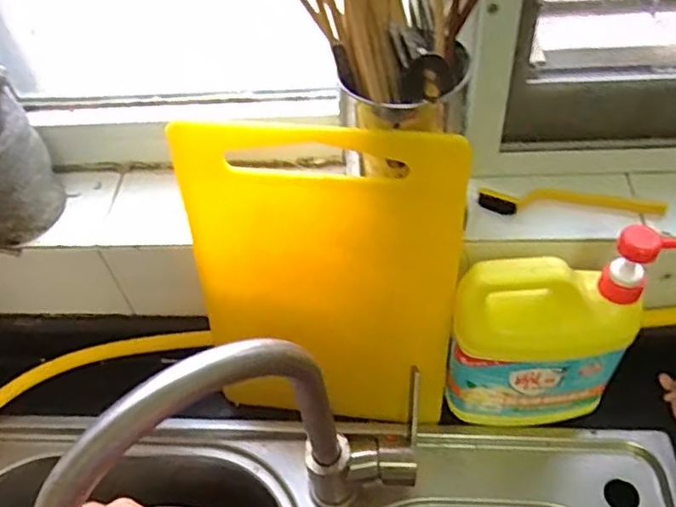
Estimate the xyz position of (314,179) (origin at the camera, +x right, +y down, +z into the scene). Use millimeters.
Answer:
(-18, -58, 480)

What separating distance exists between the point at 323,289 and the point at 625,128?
31.9cm

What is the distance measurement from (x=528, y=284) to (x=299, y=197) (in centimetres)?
18.9

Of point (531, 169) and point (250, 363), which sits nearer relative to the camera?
point (250, 363)

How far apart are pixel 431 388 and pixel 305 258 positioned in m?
0.178

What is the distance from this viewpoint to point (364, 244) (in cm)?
49.9

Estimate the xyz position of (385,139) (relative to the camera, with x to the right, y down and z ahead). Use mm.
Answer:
(34, -82, 440)

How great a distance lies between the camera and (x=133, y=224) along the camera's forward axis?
0.592 metres

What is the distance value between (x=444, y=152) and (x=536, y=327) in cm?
16.1

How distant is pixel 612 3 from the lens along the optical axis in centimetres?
76.8

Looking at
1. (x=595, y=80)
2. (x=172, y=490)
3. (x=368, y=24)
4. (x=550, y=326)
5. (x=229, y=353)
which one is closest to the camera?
(x=229, y=353)

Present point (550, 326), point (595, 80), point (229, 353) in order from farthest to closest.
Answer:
point (595, 80) → point (550, 326) → point (229, 353)

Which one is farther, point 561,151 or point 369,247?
point 561,151

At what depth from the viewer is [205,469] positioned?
2.320 ft

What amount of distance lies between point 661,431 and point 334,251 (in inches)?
14.33

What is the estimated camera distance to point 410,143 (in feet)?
1.432

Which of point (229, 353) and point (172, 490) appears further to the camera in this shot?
point (172, 490)

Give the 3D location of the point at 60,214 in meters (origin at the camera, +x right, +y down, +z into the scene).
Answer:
(-0.271, -0.038, 0.598)

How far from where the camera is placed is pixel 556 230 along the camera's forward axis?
54.4 cm

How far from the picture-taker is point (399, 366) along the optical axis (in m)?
0.569

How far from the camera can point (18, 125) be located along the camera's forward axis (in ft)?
1.768

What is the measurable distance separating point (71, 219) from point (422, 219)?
35.0 cm

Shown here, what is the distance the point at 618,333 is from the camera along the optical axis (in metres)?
0.490
